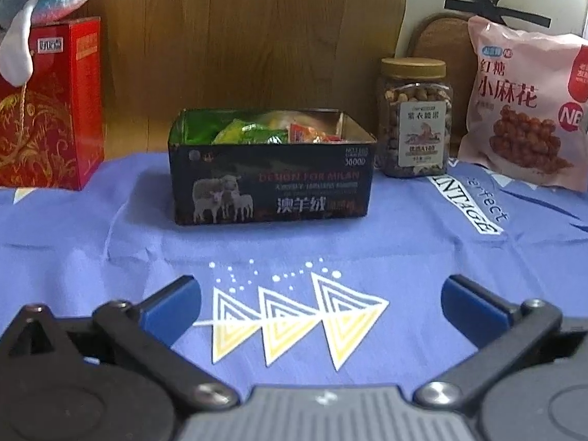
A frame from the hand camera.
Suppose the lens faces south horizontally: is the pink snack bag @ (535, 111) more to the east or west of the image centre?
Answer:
West
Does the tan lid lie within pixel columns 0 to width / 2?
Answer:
No
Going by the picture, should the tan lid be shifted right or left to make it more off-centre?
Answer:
Right
